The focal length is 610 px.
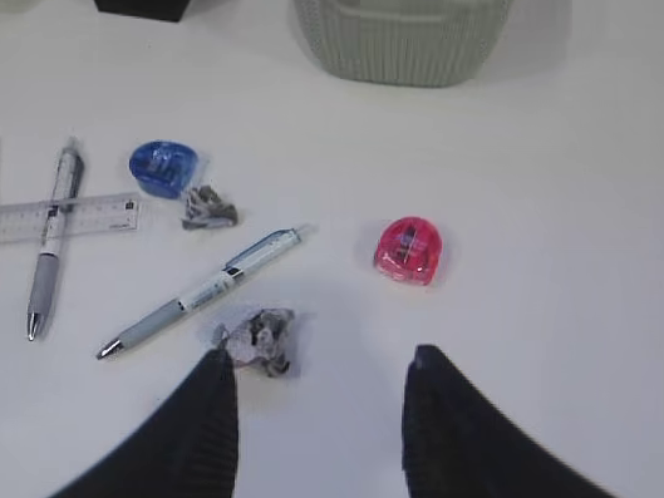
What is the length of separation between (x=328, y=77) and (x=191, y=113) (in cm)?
10.4

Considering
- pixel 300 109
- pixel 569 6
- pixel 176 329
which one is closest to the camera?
pixel 176 329

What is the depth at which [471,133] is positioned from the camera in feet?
1.39

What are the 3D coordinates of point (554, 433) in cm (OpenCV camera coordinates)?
(11.6, 9.6, 32.8)

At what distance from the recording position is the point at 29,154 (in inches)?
17.10

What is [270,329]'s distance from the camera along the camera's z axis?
33.6cm

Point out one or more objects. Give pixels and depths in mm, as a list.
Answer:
- pink sharpener [408, 251]: 366 mm
- basket [402, 15]: 376 mm

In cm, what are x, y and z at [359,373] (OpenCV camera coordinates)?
(1.5, 7.0, 34.9)

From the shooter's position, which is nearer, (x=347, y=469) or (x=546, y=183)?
(x=347, y=469)

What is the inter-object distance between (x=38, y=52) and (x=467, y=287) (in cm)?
37.8

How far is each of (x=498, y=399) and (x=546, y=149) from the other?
174mm

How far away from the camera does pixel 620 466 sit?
31.9cm

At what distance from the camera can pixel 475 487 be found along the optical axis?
7.6 centimetres

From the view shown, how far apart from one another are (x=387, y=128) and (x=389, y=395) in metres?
0.19

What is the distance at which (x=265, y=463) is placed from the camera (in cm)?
33.0

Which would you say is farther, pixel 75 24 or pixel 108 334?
pixel 75 24

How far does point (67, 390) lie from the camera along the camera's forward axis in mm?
354

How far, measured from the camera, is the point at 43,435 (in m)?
0.34
